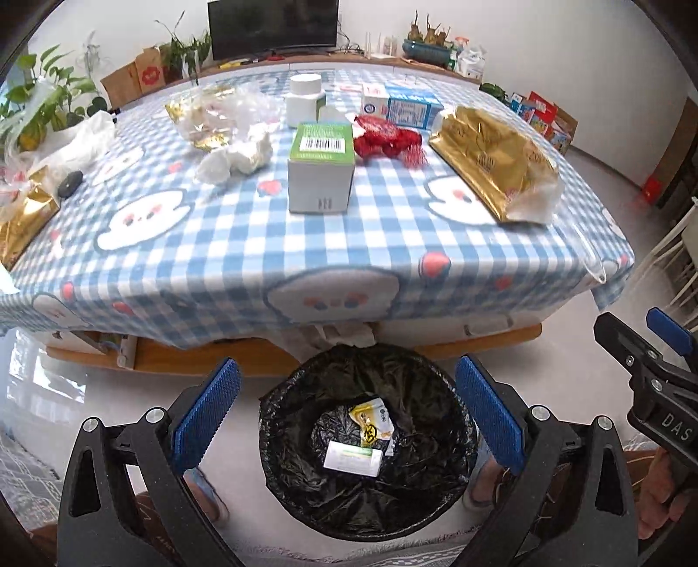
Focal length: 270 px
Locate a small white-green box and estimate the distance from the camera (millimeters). (354, 458), 469 mm
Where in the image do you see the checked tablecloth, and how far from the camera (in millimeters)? (244, 244), 187 mm
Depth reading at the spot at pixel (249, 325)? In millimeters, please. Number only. 238
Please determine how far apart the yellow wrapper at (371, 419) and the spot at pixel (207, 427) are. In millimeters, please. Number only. 504
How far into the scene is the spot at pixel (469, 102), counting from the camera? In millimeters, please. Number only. 444
